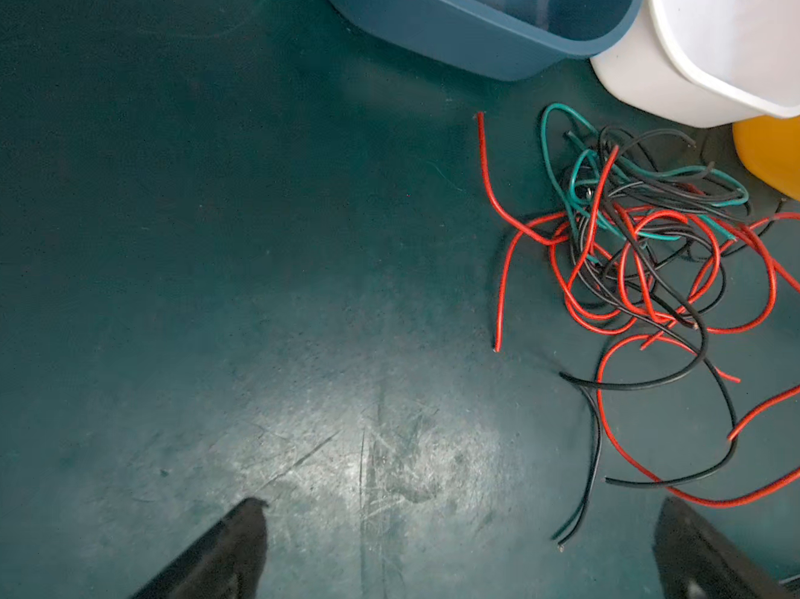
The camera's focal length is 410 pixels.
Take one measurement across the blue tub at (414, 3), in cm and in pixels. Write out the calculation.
True span ≈ 13.9 cm
Opposite edges: (341, 13), (636, 13)
Span in the image = 636 − 341 = 295 px
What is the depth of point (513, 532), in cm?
25.9
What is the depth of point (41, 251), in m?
0.157
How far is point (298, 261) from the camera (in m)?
0.197
